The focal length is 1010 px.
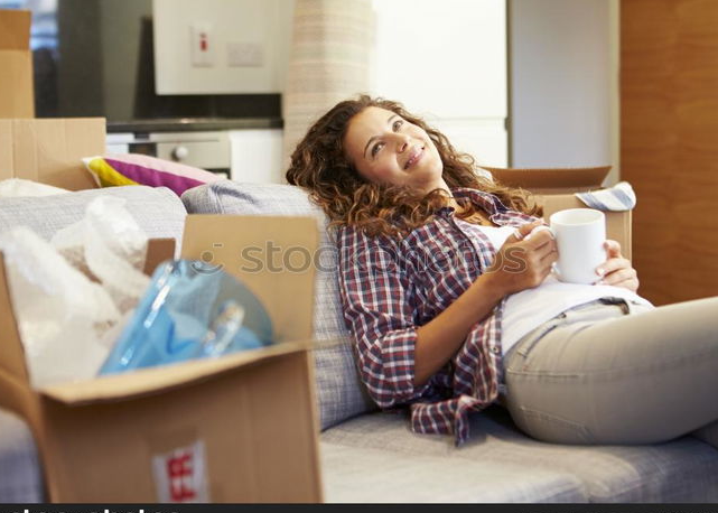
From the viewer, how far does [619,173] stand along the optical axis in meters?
4.51

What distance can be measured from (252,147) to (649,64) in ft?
6.02

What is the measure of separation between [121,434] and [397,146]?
1.10 m

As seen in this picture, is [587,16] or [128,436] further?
[587,16]

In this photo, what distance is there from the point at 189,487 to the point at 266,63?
3172mm

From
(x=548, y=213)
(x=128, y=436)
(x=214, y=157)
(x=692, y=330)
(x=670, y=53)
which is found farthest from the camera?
(x=670, y=53)

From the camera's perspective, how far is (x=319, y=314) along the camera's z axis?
5.72 feet

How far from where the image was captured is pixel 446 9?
3.59 m

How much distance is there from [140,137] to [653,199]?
2178 mm

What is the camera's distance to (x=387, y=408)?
1712mm

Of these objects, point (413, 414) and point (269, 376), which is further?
point (413, 414)

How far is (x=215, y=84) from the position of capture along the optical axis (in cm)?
391

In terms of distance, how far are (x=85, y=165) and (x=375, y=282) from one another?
0.71m

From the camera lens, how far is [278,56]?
4001mm

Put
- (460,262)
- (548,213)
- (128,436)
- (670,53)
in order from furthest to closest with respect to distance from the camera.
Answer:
(670,53) > (548,213) > (460,262) > (128,436)

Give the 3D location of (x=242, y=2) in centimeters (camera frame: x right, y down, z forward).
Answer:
(-45, -99, 394)

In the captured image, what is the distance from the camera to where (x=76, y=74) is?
3717 mm

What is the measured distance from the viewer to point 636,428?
4.80 ft

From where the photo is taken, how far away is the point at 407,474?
138 cm

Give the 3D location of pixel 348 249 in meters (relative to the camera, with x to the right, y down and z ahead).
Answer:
(-0.02, -0.01, 1.79)

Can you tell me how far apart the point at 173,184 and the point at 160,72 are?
190 centimetres

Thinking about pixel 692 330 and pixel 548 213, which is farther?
pixel 548 213

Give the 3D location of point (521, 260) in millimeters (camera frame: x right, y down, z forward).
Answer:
(265, 6, 1652)
